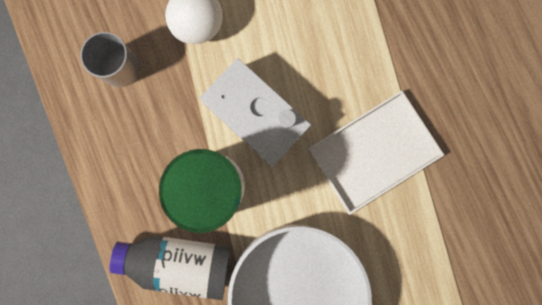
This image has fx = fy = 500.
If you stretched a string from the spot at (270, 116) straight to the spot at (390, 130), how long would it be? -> 133 mm.
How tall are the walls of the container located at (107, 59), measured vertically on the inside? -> 57 mm.
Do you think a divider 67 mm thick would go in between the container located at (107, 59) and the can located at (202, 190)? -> Yes.
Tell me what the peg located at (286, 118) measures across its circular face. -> 16 mm.
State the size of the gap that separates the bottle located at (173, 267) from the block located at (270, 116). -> 87 mm.
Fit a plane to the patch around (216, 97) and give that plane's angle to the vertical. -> 90 deg.
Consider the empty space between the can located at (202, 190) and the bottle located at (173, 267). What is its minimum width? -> 21 mm.
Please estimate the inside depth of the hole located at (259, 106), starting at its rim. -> 6 mm.
